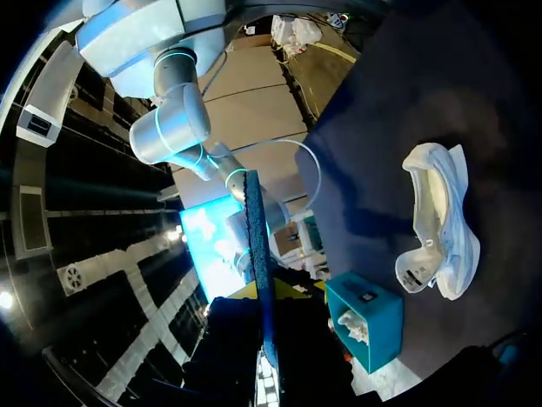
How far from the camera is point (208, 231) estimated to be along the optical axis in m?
1.75

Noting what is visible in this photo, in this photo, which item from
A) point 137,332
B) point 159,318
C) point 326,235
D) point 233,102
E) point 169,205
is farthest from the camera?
point 169,205

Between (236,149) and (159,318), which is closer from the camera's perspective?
(236,149)

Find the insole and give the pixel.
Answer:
[257, 248]

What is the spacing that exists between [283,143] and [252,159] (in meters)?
0.44

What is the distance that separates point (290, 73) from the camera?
221.1cm

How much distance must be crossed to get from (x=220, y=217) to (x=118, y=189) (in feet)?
14.24

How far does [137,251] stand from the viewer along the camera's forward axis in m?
4.27

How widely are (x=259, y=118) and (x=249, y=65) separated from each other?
94.0 cm

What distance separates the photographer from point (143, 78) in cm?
35.1

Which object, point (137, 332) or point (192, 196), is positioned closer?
point (192, 196)

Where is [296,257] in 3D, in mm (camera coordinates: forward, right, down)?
(1966, 281, 601)

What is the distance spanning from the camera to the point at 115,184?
3799 millimetres

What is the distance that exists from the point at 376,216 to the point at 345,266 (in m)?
0.40

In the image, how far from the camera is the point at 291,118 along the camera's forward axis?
2.27m

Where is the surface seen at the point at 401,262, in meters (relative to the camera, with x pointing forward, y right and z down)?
(0.210, 0.192, 0.084)

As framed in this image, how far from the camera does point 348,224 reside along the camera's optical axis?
2.200ft

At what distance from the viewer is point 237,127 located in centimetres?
214.8
